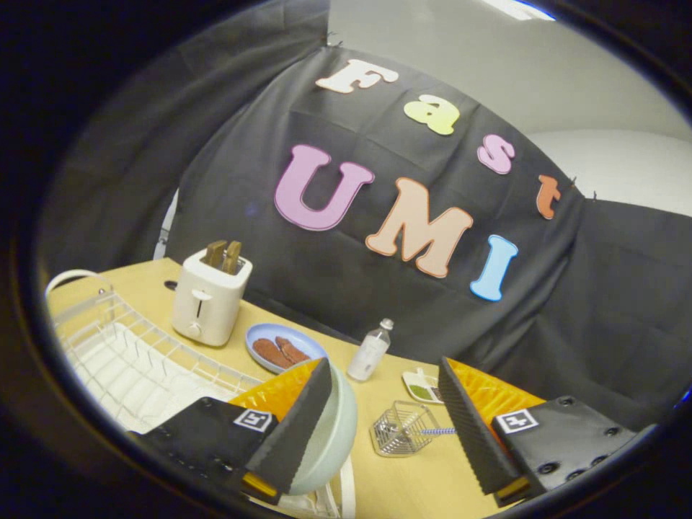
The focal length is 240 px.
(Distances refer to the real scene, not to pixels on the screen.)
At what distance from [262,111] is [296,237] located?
666 millimetres

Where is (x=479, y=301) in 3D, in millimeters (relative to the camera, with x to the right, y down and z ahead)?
(550, 202, 855)

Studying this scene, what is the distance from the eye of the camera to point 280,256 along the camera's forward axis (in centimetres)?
82.6

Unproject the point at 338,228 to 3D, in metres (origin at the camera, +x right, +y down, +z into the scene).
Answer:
(-0.029, -0.127, 0.832)

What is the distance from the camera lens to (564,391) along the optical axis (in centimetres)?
52.0

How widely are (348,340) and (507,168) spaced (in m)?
1.159

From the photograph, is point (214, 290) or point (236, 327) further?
point (236, 327)

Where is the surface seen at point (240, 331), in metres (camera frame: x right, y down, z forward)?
(-0.273, 0.199, 0.526)

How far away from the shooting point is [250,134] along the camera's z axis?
30.50 inches

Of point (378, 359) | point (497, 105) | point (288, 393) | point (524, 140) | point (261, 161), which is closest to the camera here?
point (288, 393)

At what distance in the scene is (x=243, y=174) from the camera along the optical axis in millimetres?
792

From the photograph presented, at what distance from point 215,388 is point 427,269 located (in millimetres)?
801

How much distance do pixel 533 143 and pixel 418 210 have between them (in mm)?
958

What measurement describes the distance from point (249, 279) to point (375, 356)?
56.2 centimetres

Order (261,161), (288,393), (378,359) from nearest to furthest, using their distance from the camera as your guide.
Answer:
1. (288,393)
2. (378,359)
3. (261,161)

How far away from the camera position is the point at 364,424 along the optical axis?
0.358 metres

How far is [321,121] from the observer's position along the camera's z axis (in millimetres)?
805

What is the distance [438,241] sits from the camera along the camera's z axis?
0.852 metres

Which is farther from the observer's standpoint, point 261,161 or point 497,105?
point 497,105

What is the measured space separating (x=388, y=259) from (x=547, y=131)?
2681mm

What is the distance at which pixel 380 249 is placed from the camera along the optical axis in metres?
0.842

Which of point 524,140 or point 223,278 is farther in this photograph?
point 524,140

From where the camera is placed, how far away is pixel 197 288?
1.254 feet
